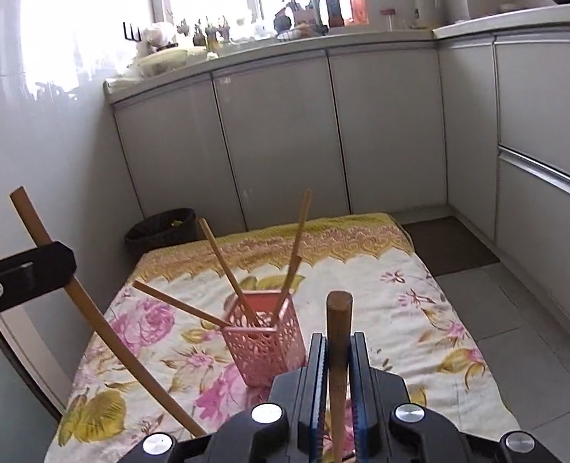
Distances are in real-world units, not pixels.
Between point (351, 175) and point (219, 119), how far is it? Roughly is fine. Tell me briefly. Around 524mm, point to point.
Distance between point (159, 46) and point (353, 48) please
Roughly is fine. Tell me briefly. Straight line: 1042mm.
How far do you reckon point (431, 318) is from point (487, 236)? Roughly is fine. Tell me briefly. The distance is about 764mm.
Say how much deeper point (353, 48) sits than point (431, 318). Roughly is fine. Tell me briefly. 642mm.
